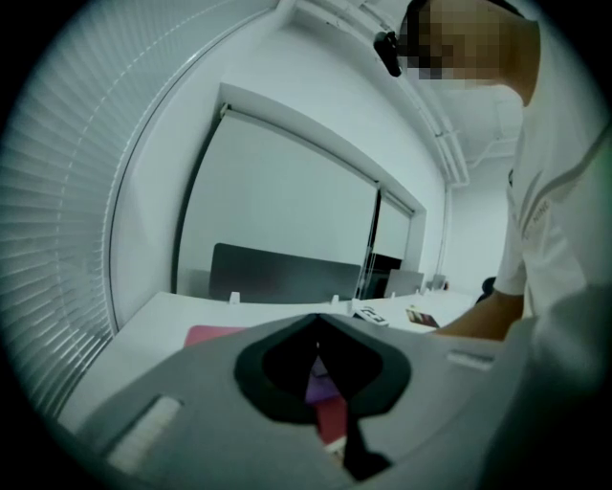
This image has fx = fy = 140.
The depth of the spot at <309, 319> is 10 cm.
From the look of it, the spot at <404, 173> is 127 cm from the camera.
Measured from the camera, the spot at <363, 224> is 121 cm away.
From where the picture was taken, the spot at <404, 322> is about 71 cm away.
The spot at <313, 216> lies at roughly 95 cm from the camera.
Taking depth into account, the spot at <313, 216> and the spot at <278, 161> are 42 cm apart.
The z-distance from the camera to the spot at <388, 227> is 150 cm.
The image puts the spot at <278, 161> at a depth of 80 cm.
